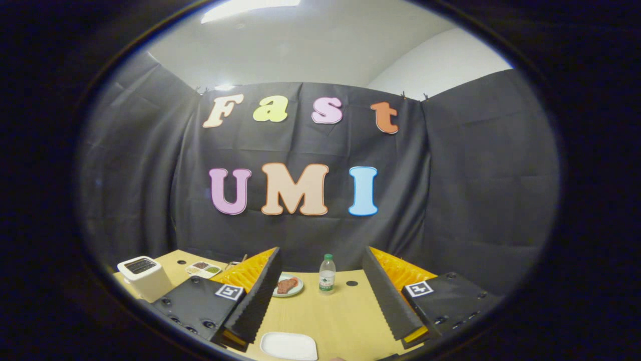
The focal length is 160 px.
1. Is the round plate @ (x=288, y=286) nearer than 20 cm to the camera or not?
no
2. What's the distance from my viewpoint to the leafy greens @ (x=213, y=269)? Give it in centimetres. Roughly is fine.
55
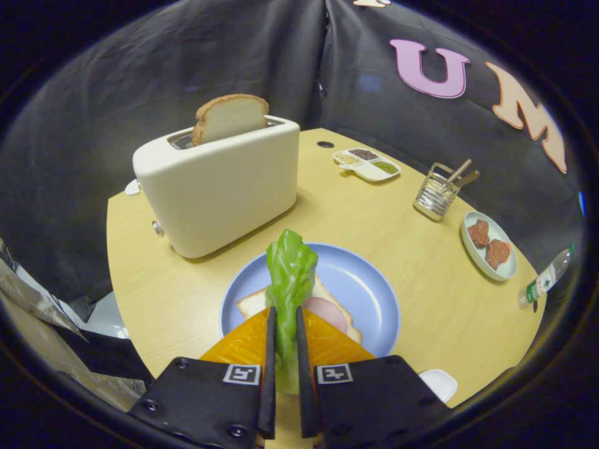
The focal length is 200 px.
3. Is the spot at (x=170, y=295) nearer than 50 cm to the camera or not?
yes
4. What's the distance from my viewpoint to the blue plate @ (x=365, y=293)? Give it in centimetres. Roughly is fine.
24
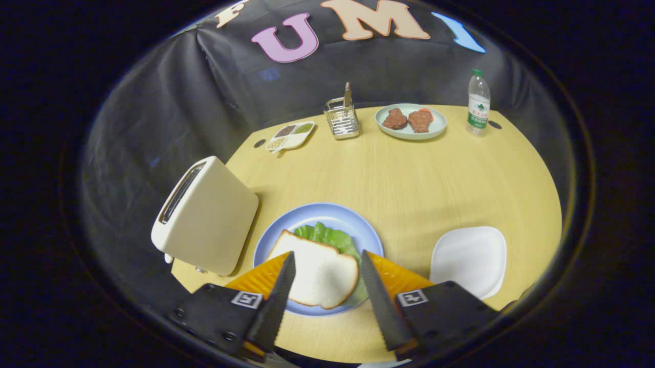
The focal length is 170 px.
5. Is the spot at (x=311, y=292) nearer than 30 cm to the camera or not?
yes
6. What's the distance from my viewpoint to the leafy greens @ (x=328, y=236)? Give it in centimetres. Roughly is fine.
25
